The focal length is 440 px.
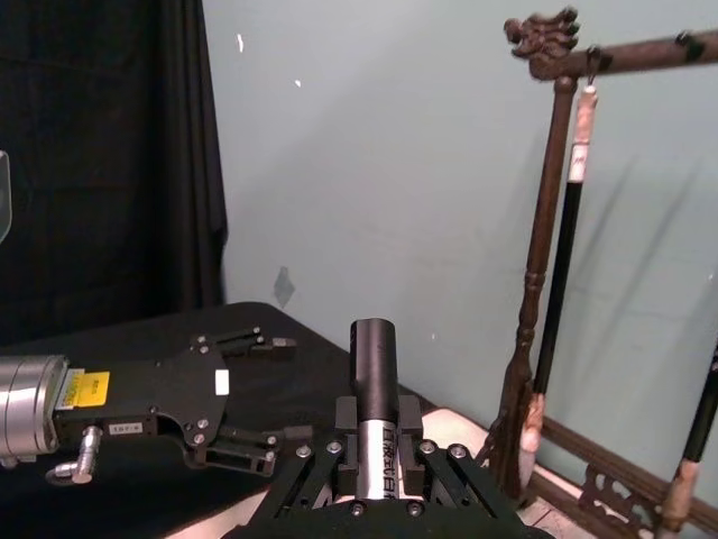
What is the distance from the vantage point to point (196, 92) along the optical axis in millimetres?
824

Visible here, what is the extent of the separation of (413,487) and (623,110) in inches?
12.63

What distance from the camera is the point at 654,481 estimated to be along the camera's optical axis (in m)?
0.25

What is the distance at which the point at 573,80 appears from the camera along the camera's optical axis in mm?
258

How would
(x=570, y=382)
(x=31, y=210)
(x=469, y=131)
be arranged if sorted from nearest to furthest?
(x=570, y=382) → (x=469, y=131) → (x=31, y=210)

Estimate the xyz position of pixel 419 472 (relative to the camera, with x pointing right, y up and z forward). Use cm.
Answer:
(2.0, -6.6, 14.3)

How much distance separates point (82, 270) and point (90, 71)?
0.34 metres

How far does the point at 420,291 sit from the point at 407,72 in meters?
0.25

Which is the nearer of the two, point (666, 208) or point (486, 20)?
point (666, 208)

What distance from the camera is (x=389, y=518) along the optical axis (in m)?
0.11

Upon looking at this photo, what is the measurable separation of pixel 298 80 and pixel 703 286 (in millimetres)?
552

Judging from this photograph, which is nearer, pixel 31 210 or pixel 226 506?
pixel 226 506

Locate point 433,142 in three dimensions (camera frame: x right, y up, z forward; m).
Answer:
(0.083, 0.137, 0.475)

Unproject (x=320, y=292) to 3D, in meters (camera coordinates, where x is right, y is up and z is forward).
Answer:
(-0.055, -0.034, 0.674)

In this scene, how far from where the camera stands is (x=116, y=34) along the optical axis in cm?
76.1

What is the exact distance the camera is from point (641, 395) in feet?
1.13

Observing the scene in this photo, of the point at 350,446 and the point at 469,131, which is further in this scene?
the point at 469,131

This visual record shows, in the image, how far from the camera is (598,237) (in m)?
0.35

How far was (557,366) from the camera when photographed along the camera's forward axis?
1.299ft

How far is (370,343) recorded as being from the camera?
17.1 cm

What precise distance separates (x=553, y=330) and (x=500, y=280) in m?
0.16

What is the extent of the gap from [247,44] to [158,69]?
0.640ft

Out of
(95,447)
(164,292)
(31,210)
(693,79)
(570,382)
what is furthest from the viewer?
(164,292)
